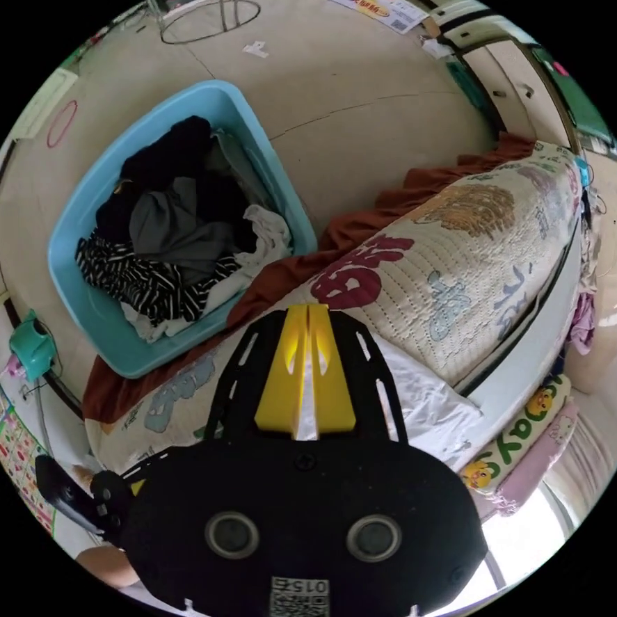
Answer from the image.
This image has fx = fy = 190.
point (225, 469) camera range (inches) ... 1.6
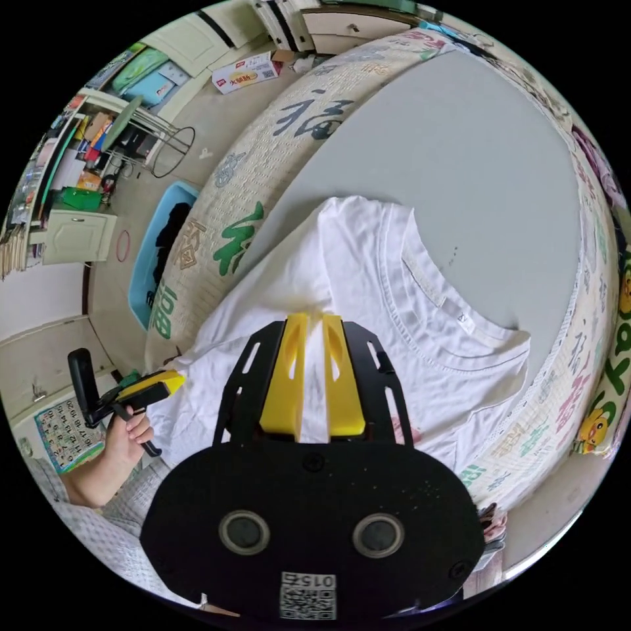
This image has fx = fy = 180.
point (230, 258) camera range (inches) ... 11.1
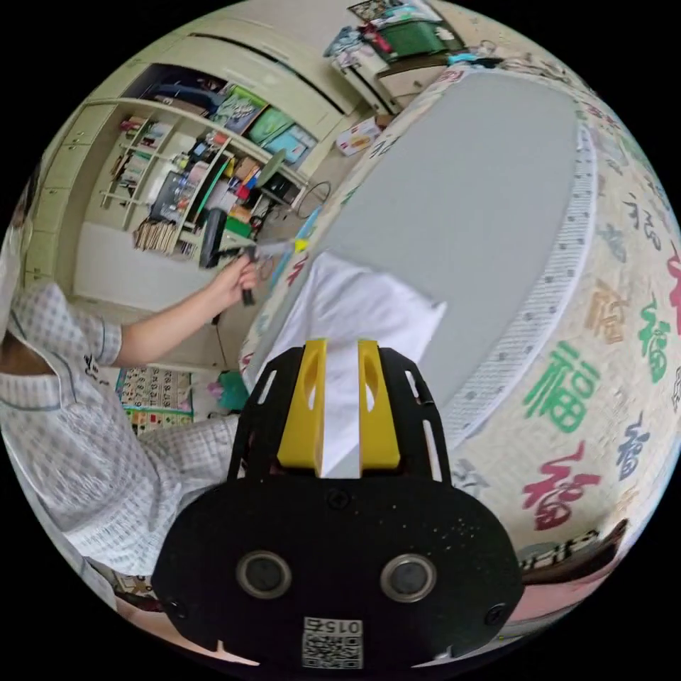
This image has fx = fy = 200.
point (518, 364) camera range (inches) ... 9.7
